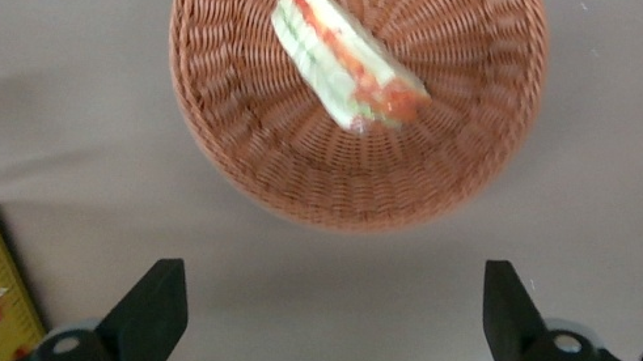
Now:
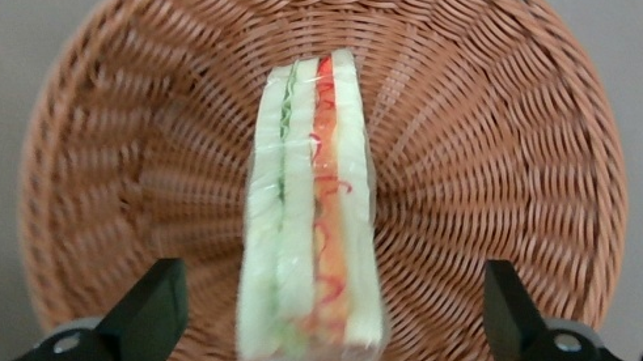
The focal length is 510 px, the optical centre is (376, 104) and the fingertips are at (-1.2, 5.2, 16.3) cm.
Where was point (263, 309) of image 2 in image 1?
[337, 102]
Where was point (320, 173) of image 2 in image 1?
[323, 36]
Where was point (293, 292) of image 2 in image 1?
[344, 86]
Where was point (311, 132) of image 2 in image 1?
[306, 23]
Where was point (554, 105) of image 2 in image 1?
out of view
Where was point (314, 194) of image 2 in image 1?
[327, 46]
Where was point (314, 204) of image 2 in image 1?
[330, 49]
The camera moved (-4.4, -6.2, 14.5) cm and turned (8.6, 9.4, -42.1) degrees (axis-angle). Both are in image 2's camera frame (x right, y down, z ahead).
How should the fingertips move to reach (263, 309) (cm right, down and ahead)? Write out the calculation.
Match in image 1: (337, 102)
Lens distortion: small
With the camera's turn undone = (337, 102) rotated by (-8.6, -9.4, 42.1) degrees = (242, 117)
Disparity in y = 117 - 309 = -192 px
Pixels from centre = 117 - 104 = 13 px
Depth = (focal length * move down - pixels from centre * move ahead) / disparity = (510 * (-6.2) - 13 * 14.5) / (-192) = (-3162 - 188.5) / (-192) = -3350.5 / (-192) = 17.5 cm
Right of the camera = (x - centre x) * depth / focal length = (263 - 376) * 17.5 / 510 = -3.9 cm
Down from the camera = (y - centre y) * depth / focal length = (309 - 104) * 17.5 / 510 = 7.0 cm
Offset = (right, down, depth) - fingertips = (-3.9, 7.0, 17.5) - (-1.2, 5.2, 16.3) = (-2.7, 1.8, 1.2) cm
Between the fingers? no
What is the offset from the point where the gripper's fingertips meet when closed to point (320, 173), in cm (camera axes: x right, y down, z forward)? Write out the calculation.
Match in image 1: (323, 36)
Lens distortion: small
With the camera's turn undone = (323, 36) rotated by (-8.6, -9.4, 42.1) degrees = (278, 58)
Disparity in y = 58 - 173 = -115 px
Pixels from centre = 58 - 104 = -46 px
Depth = (focal length * move down - pixels from centre * move ahead) / disparity = (510 * (-6.2) - (-46) * 14.5) / (-115) = (-3162 - (-667)) / (-115) = -2495 / (-115) = 21.7 cm
Right of the camera = (x - centre x) * depth / focal length = (320 - 376) * 21.7 / 510 = -2.4 cm
Down from the camera = (y - centre y) * depth / focal length = (173 - 104) * 21.7 / 510 = 2.9 cm
Offset = (right, down, depth) - fingertips = (-2.4, 2.9, 21.7) - (-1.2, 5.2, 16.3) = (-1.2, -2.3, 5.4) cm
Between the fingers? no
